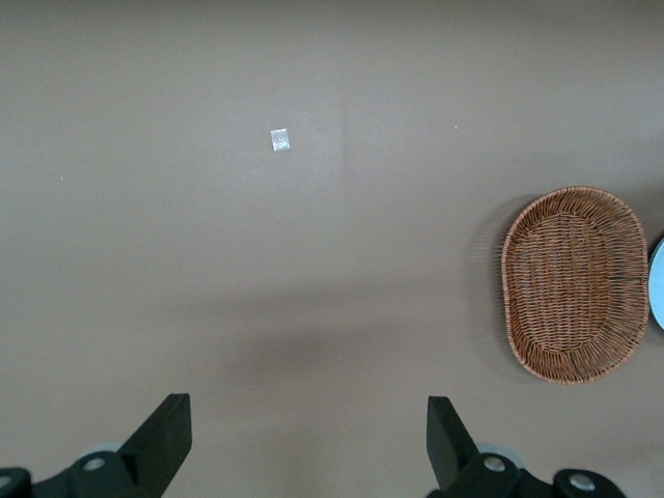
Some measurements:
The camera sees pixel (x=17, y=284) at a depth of 587 mm.
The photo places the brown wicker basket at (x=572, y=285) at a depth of 629 mm.
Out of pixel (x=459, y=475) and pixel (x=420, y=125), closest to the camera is pixel (x=459, y=475).
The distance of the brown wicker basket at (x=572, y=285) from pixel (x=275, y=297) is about 463 mm.
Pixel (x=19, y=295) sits 589 mm from the camera.
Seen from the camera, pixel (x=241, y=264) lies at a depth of 601 mm.
